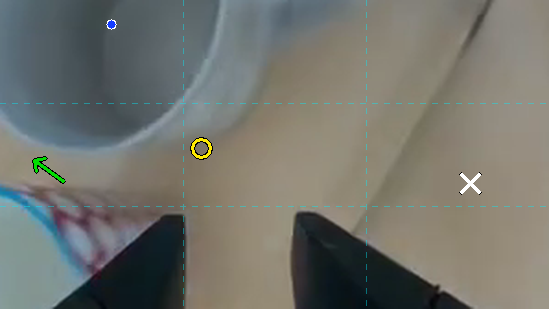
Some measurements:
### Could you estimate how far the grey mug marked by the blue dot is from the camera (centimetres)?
The estimated depth of the grey mug marked by the blue dot from the camera is 27.8 cm.

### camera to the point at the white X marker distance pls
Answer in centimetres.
The distance between the camera and the point at the white X marker comes out to 29.3 cm.

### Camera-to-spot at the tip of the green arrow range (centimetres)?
The range from the camera to the spot at the tip of the green arrow is 29.4 cm.

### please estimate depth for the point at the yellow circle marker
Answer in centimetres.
In camera coordinates, the point at the yellow circle marker has a depth of 27.3 cm.

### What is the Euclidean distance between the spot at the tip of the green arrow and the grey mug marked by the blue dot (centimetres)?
The actual distance between the spot at the tip of the green arrow and the grey mug marked by the blue dot is close to 8.2 cm.

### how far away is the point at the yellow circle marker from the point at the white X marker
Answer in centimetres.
The real-world distance between the point at the white X marker and the point at the yellow circle marker is approximately 12.5 cm.

